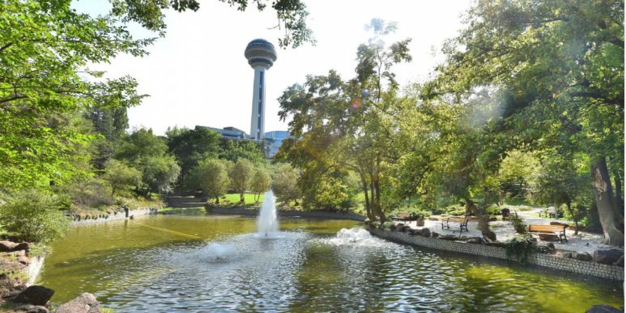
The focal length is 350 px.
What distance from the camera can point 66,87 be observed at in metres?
9.18

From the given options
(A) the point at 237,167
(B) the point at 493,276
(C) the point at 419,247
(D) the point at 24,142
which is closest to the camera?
(D) the point at 24,142

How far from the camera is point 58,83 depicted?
27.7 feet

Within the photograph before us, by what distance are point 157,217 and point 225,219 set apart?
28.2 feet

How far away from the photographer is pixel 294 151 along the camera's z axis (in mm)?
27906

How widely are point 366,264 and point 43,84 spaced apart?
13.2m

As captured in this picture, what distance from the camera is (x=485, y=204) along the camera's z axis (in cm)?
2166

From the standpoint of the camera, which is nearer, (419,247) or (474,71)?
(474,71)

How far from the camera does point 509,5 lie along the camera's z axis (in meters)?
12.0

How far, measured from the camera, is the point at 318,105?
2716 cm

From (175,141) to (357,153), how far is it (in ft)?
210

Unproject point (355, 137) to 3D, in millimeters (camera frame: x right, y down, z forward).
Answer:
(3171, -1431, 26234)

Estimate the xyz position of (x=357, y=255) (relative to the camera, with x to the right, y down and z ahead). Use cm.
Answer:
(226, 504, 1809)

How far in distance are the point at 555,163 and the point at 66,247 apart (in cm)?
2770

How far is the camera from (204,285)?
12273mm

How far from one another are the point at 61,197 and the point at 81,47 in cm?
1597

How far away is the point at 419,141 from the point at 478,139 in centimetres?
655

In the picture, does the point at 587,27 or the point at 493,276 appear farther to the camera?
the point at 493,276

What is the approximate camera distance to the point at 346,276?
13703 mm

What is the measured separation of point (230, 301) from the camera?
10.7 m

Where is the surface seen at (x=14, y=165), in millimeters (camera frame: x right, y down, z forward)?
(-8136, 247, 9664)

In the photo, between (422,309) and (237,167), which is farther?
(237,167)

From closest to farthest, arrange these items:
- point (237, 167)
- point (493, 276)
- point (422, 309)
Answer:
point (422, 309) → point (493, 276) → point (237, 167)
